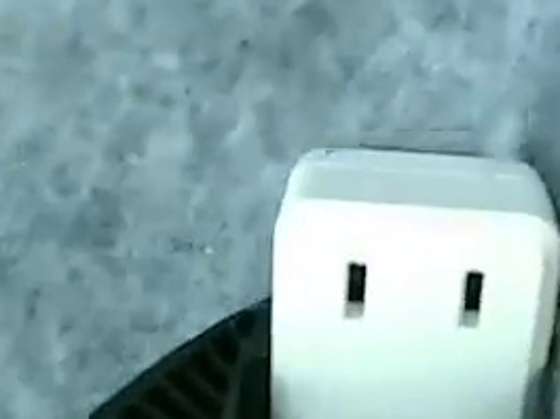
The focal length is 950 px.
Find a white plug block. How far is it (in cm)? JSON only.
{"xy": [417, 261], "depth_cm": 11.0}
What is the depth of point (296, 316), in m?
0.112
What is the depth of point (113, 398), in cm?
10.7
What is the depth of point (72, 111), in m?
0.129
